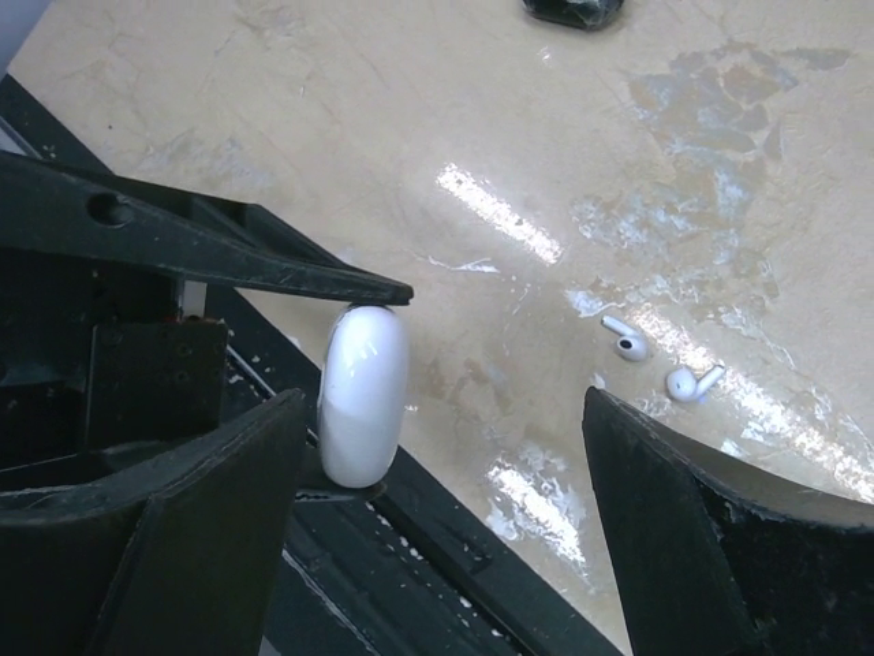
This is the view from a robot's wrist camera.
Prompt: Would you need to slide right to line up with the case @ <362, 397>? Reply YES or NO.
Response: NO

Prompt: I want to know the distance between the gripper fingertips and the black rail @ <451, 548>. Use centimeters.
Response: 20.6cm

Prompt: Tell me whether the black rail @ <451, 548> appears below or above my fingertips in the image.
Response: below

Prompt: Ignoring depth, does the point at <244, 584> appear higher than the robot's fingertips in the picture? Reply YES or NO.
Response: NO

